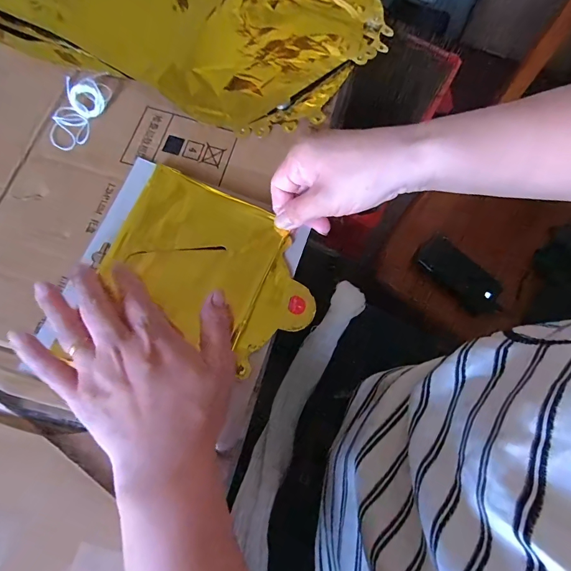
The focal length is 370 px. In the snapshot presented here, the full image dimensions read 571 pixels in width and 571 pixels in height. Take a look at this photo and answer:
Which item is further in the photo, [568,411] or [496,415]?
[496,415]

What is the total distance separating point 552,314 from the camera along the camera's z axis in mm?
614

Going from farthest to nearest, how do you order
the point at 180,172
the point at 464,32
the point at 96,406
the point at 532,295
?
the point at 464,32
the point at 532,295
the point at 180,172
the point at 96,406

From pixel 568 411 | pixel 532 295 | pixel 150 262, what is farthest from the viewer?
pixel 532 295

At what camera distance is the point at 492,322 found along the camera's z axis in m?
0.646

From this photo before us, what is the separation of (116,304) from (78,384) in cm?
5.3

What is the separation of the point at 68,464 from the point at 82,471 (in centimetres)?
1.0

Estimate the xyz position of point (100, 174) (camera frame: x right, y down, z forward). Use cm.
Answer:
(-16.1, -9.6, 31.8)

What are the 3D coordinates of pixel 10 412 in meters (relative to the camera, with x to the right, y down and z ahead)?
(-0.193, 0.089, 0.257)

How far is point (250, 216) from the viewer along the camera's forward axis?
304 millimetres

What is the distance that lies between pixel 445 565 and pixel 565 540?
6.7 centimetres

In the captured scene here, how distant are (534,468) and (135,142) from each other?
370 millimetres

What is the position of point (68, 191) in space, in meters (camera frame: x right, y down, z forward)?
(-0.184, -0.079, 0.310)

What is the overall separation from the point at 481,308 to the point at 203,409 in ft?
1.940

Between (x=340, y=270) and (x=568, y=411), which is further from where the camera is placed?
(x=340, y=270)

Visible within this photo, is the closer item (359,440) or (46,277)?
(46,277)

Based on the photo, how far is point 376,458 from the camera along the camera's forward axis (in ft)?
1.024

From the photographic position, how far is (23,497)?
0.239 m

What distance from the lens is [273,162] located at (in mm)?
335

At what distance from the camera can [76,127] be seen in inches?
12.73

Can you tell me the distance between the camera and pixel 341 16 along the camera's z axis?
392 mm

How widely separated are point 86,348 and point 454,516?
0.791ft

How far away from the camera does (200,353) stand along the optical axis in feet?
0.773
